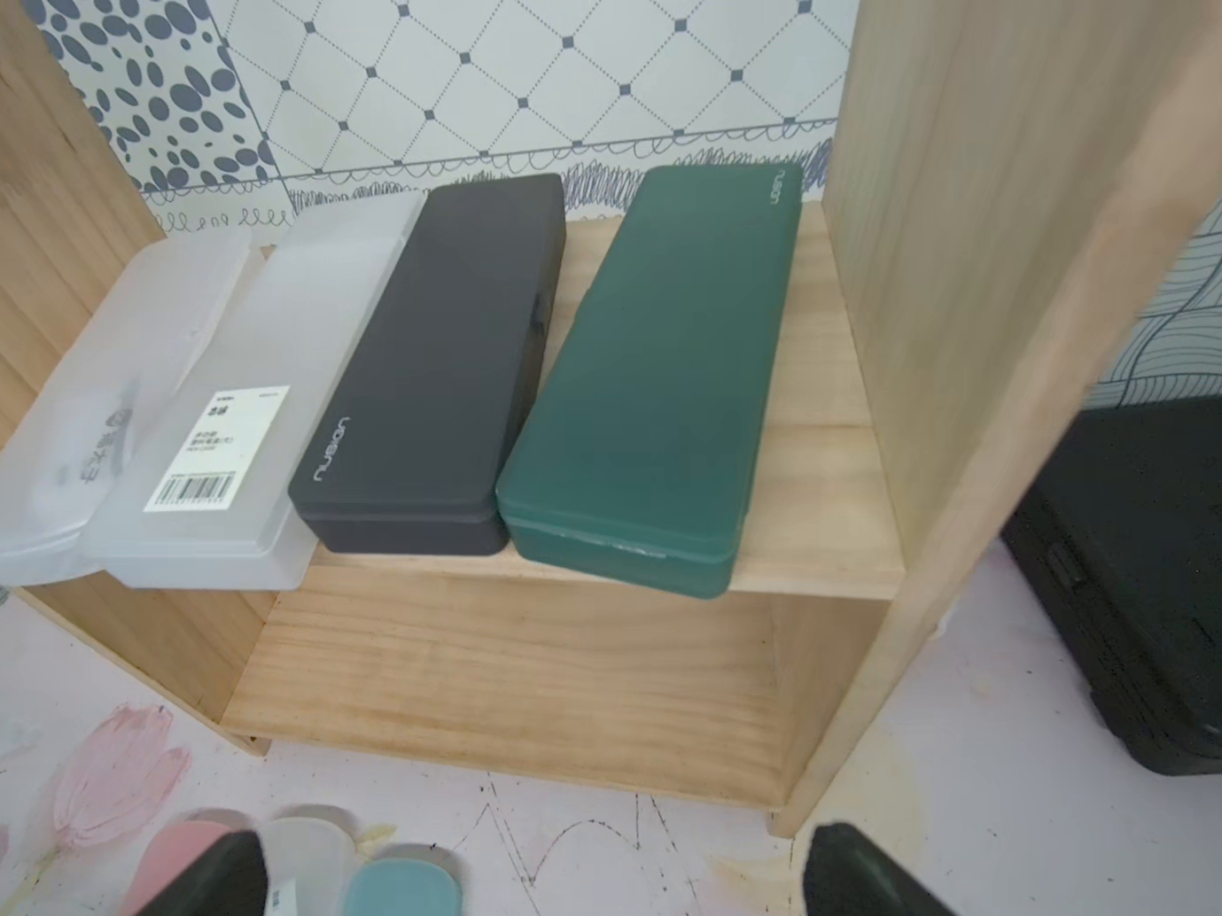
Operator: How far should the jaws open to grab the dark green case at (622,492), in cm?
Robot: 6.8
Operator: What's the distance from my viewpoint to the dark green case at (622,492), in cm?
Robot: 16.8
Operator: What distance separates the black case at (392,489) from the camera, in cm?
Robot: 18.1
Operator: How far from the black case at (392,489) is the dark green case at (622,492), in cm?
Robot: 6.9
